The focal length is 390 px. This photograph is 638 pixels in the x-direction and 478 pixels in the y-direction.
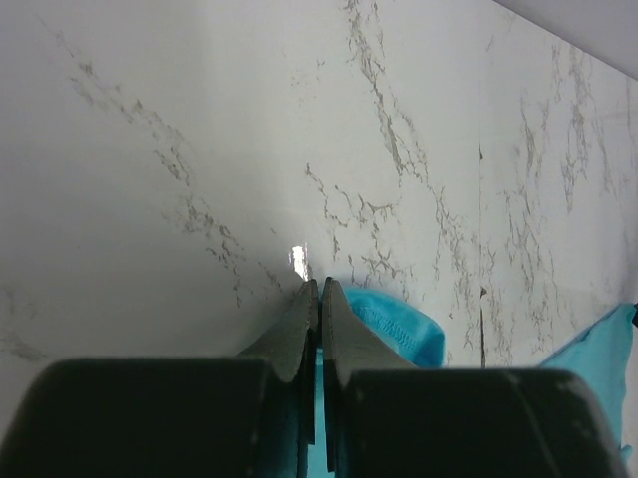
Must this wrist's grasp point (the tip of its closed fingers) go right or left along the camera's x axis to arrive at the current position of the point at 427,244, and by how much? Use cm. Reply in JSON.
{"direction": "right", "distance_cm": 5.4}

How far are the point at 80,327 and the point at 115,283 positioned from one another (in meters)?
0.014

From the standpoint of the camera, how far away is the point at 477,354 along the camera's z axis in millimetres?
242

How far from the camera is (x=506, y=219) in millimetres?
256

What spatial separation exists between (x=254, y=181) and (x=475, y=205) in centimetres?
14.7

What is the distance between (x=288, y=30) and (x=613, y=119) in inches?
15.85

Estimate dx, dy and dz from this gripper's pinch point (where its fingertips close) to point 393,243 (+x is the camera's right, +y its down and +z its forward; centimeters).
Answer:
(3.4, -1.7, 3.3)

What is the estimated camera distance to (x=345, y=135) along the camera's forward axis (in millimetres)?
158

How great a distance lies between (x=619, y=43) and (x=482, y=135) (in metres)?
0.214

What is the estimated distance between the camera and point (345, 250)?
0.533 feet

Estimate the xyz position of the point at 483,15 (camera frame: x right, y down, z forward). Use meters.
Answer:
(0.091, -0.129, 0.222)

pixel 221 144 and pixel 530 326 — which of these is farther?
pixel 530 326

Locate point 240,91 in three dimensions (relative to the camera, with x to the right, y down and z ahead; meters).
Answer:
(-0.027, -0.049, 0.127)

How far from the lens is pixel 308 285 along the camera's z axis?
0.134m

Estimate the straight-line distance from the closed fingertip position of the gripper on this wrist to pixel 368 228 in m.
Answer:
0.038

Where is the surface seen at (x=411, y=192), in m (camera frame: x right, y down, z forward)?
(0.042, -0.023, 0.188)

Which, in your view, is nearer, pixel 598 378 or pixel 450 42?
pixel 450 42

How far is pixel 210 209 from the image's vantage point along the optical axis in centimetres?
12.3

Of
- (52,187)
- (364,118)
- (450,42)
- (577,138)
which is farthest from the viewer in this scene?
(577,138)

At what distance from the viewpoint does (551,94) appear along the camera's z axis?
29.1cm

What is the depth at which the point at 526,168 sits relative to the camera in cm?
27.0

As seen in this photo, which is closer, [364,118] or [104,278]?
[104,278]

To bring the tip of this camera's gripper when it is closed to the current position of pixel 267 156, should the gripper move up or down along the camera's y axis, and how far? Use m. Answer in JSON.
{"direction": "up", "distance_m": 0.048}

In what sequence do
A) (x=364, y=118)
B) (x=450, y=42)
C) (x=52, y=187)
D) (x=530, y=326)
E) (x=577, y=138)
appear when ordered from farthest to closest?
1. (x=577, y=138)
2. (x=530, y=326)
3. (x=450, y=42)
4. (x=364, y=118)
5. (x=52, y=187)

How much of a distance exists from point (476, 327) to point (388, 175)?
0.121 meters

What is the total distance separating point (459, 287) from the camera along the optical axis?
0.729 feet

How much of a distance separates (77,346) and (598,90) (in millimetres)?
442
